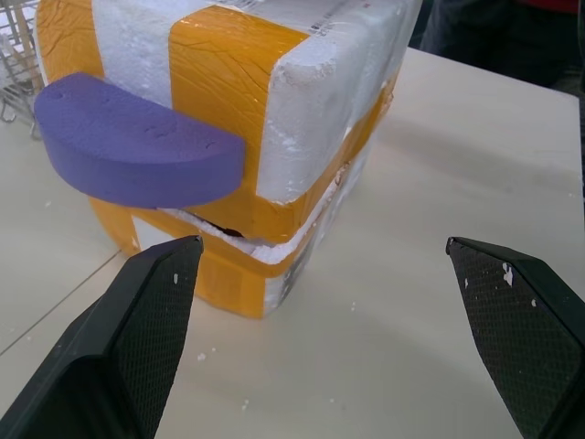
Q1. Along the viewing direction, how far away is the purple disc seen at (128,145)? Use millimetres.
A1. Somewhere near 127mm.

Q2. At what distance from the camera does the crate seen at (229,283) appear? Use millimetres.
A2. Its depth is about 249mm.

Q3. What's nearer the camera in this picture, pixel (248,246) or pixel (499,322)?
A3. Pixel (499,322), by the look of it.

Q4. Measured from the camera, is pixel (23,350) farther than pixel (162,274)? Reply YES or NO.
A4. YES

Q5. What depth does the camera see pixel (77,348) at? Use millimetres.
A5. Around 57mm.

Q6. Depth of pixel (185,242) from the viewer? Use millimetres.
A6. 91mm.

